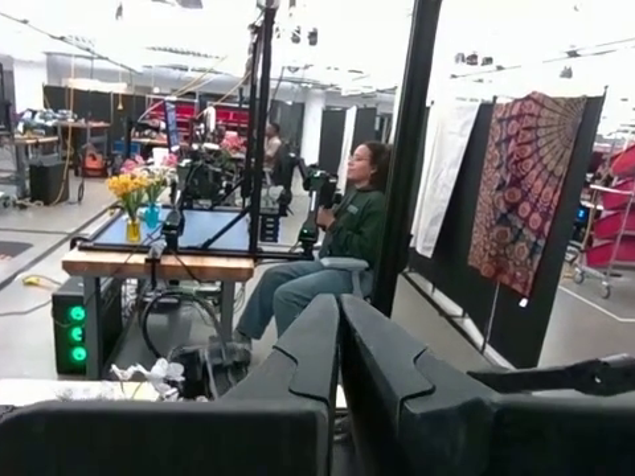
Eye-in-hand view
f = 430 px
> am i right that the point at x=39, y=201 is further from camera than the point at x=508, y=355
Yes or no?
yes
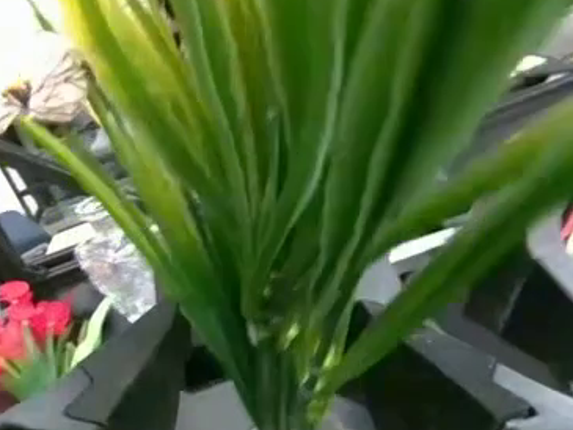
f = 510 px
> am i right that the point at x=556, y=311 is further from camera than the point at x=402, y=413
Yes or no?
yes
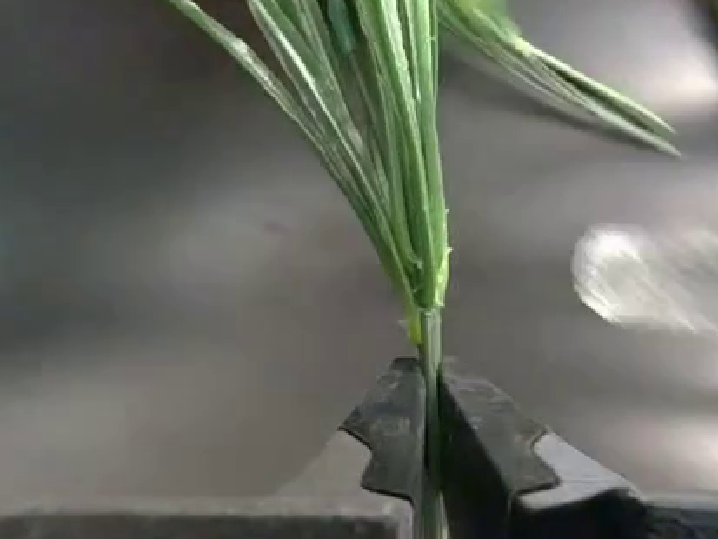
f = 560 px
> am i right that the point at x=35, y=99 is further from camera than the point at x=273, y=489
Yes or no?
no
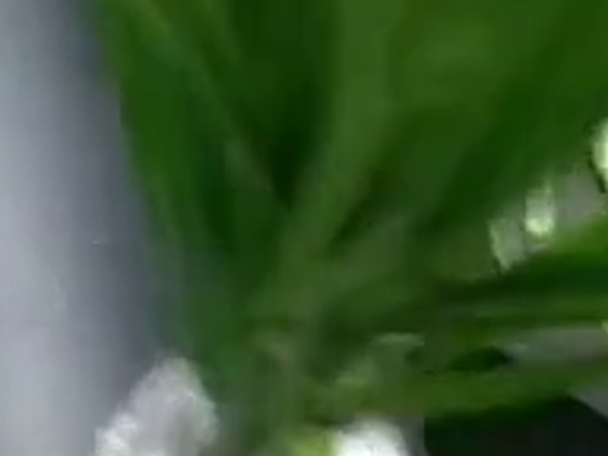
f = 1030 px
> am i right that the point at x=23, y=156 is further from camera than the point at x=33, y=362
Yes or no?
yes
